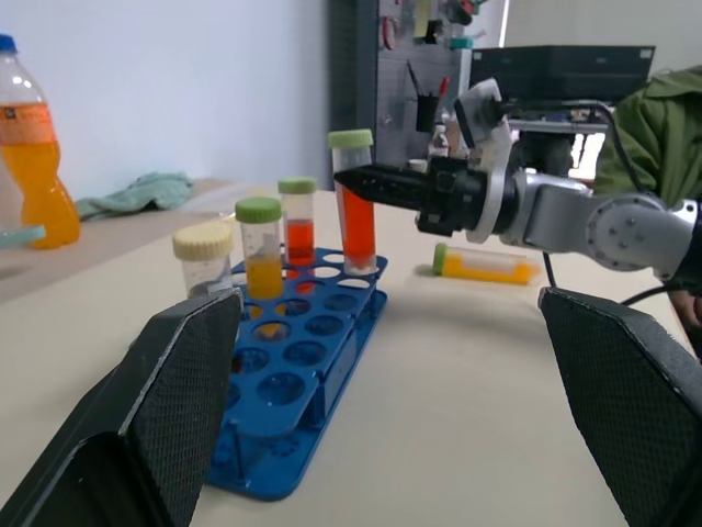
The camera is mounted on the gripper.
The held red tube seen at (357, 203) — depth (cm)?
35.5 centimetres
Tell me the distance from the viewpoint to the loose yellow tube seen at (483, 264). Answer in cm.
46.9 centimetres
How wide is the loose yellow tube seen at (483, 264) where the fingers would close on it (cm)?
3.2 centimetres
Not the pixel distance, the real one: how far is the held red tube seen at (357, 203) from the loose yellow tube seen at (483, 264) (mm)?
186 millimetres
